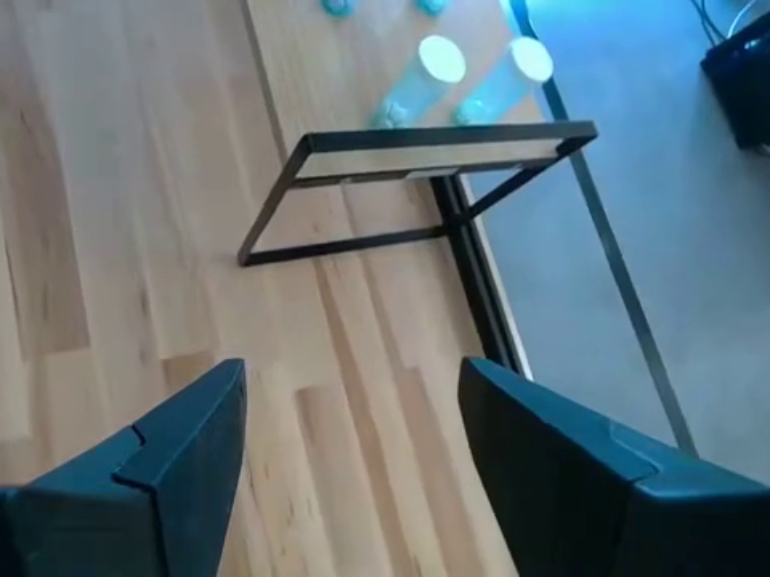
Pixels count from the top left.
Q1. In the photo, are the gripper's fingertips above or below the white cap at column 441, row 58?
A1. below

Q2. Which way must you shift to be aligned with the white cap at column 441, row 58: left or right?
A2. right

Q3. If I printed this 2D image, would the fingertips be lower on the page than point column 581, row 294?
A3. yes

